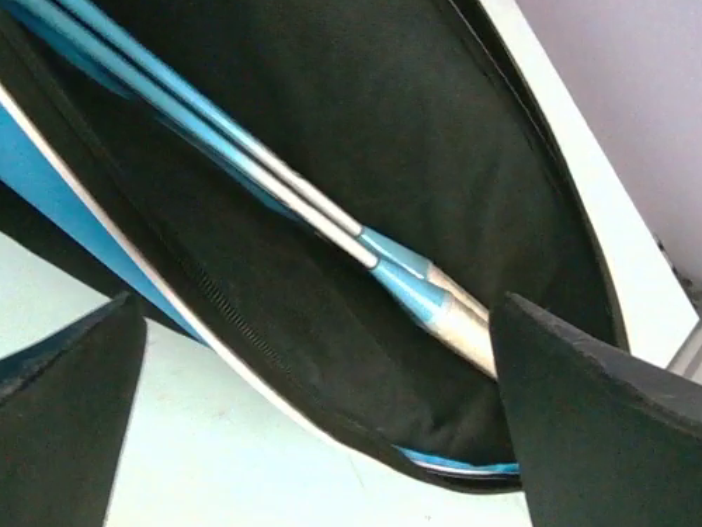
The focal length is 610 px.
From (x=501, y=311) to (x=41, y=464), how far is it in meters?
0.099

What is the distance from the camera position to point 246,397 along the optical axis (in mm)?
325

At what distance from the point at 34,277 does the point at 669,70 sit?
0.609 m

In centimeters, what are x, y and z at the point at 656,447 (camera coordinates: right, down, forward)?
(3.8, 2.3, 7.7)

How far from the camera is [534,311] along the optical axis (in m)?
0.131

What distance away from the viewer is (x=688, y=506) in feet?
0.233

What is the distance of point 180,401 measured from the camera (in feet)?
0.997

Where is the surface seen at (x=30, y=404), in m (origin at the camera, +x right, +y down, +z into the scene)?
(-0.049, 0.021, 0.091)

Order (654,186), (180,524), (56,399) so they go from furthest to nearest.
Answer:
(654,186) → (180,524) → (56,399)

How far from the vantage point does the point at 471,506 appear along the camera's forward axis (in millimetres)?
388

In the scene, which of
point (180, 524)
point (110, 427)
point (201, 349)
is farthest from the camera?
point (201, 349)

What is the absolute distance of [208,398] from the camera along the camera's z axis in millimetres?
313

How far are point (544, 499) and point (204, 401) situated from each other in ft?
0.741

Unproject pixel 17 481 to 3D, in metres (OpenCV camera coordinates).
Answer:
(-0.049, 0.032, 0.088)

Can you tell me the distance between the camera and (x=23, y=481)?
9.0 centimetres

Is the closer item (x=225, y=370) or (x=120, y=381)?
(x=120, y=381)

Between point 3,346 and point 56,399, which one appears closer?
point 56,399

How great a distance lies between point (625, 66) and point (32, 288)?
1.984ft

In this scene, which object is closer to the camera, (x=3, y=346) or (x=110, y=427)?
(x=110, y=427)

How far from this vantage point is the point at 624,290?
560 millimetres

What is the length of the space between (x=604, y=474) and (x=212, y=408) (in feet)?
0.822

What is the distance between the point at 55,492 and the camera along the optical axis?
0.100m

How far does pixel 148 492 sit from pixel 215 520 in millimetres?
37
